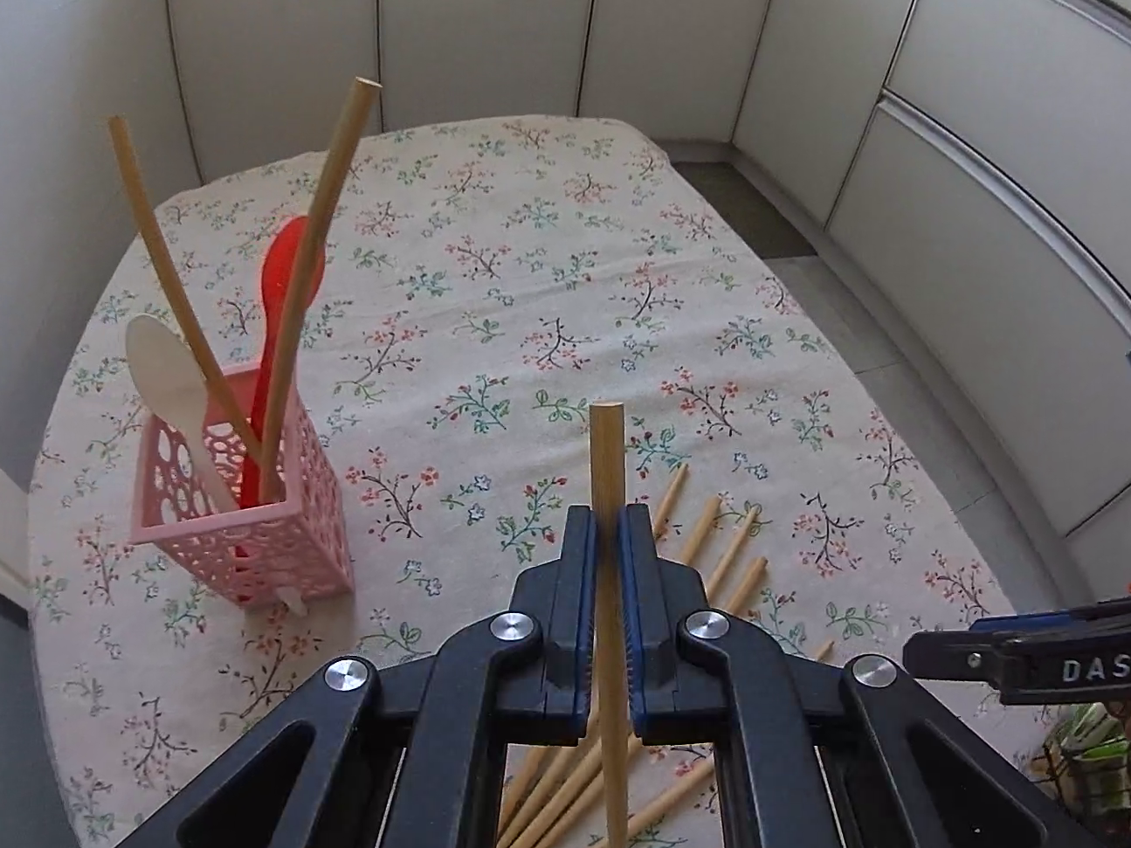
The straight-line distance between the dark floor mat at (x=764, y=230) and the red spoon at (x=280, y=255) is 109.3 centimeters.
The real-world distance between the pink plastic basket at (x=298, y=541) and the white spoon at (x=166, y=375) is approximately 8.9 centimeters.
